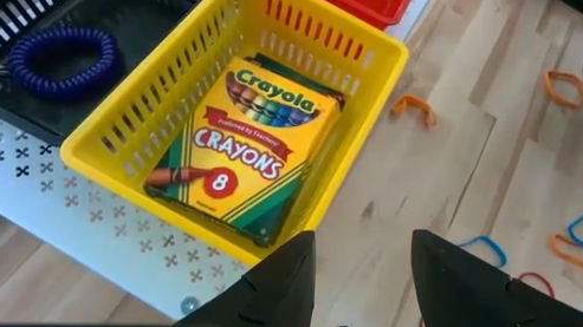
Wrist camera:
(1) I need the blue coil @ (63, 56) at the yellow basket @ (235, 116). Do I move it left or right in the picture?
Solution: Right
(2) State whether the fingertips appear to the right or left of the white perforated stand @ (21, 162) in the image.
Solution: Right
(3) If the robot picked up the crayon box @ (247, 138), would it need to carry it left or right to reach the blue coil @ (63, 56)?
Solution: Left
